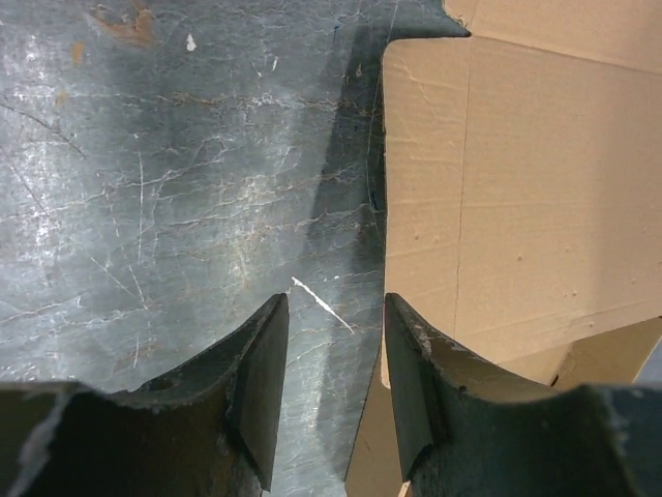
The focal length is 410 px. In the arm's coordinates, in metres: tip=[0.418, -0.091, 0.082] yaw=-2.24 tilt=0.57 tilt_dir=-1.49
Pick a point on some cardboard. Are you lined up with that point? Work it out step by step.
Cardboard: at (522, 124)
Where the gripper would land: (274, 228)
Error right in the picture ≈ 0.134 m
Error up in the picture ≈ 0.043 m
Picture right, in the arm's axes = (cos(yaw), sin(yaw)) = (cos(-2.24), sin(-2.24)) = (-0.620, -0.784)
Picture up, in the arm's axes = (-sin(yaw), cos(yaw)) = (0.784, -0.620)
Move = error right × picture right + error up × picture up = 0.134 × (-0.620, -0.784) + 0.043 × (0.784, -0.620) = (-0.049, -0.132) m
Target = tip + move = (0.418, -0.091) + (-0.049, -0.132) = (0.369, -0.223) m
Distance to move = √((-0.049)² + (-0.132)²) = 0.141 m
Lined up (within 0.02 m)? 0.141 ≥ 0.02, so no
